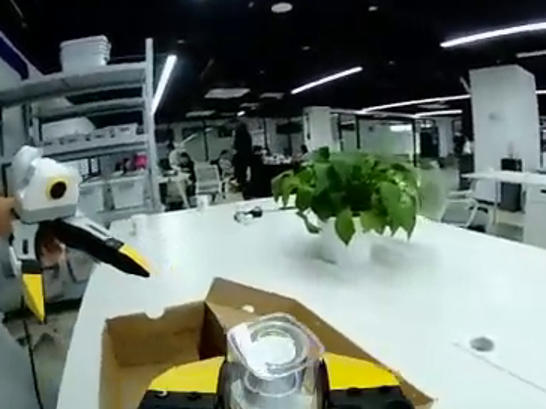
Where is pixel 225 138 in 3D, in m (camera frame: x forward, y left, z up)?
(6.054, 0.919, 1.295)

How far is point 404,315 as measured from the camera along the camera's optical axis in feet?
1.654

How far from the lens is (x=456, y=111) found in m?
5.243

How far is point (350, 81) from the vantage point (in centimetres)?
561.6

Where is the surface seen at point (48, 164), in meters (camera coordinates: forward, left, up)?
(0.292, 0.254, 0.049)

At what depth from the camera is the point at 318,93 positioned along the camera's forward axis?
5754 mm

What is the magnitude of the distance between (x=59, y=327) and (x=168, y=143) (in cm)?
474.4

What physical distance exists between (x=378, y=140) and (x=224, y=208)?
466.6cm

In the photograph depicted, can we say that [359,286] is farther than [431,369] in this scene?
Yes

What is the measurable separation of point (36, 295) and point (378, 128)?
6.036 m

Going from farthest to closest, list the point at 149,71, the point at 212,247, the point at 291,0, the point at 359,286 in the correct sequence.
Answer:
the point at 291,0 → the point at 149,71 → the point at 212,247 → the point at 359,286

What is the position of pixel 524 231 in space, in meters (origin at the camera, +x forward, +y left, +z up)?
(2.335, -2.420, -0.225)

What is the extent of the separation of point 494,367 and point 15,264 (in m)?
0.615

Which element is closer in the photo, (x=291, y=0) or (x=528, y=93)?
(x=291, y=0)

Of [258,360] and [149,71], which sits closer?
[258,360]

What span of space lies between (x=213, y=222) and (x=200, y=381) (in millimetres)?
1348

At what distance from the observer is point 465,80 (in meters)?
5.057

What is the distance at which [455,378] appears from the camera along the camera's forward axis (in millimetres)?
318

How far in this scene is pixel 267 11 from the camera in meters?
3.129

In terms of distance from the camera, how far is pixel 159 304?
24.18 inches

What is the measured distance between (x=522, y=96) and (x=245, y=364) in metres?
6.132

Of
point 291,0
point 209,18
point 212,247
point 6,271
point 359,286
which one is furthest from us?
point 209,18

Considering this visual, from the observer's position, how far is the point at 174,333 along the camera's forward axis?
41.5 cm
